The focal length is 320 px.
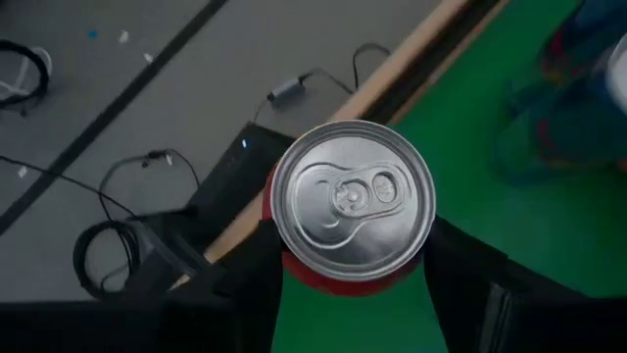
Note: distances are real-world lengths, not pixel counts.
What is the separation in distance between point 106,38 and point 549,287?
1.80 meters

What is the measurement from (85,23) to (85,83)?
309 millimetres

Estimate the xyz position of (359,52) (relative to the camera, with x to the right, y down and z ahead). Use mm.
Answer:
(164, -483, 1203)

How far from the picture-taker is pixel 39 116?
140.1 centimetres

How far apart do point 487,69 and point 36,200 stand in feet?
5.59

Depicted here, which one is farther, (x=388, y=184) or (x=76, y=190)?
(x=76, y=190)

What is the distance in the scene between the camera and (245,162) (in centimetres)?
66.2

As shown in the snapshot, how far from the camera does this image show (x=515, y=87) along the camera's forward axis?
0.27 meters

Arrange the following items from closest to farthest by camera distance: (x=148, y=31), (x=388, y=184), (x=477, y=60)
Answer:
(x=388, y=184) < (x=477, y=60) < (x=148, y=31)

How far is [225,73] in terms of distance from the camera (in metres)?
1.28

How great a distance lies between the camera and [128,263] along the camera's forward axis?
47.40 inches

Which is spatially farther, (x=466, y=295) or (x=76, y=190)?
(x=76, y=190)

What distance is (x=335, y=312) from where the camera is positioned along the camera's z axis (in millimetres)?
265

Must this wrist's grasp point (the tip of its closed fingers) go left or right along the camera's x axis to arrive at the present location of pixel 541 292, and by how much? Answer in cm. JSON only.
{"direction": "right", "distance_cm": 3.2}

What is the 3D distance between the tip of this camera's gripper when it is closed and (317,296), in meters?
0.18

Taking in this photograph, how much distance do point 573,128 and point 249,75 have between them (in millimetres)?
1226

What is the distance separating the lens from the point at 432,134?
28.1 centimetres

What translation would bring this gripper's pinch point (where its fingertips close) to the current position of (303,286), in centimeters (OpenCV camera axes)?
(-2.1, 7.3, 16.3)

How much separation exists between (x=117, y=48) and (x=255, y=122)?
76.7 centimetres

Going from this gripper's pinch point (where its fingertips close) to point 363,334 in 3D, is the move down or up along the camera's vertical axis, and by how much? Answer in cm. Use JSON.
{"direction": "down", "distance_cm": 10.8}

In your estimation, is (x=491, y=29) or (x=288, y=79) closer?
(x=491, y=29)

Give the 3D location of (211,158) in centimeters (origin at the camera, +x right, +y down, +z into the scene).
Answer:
(-40.5, -8.2, 122.6)

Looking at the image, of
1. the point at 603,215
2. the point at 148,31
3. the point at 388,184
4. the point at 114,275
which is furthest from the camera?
the point at 148,31

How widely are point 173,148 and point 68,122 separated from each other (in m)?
0.54

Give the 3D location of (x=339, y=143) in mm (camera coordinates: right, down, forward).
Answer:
(8, -12, 107)

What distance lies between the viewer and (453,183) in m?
0.27

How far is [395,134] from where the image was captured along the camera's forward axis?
0.10m
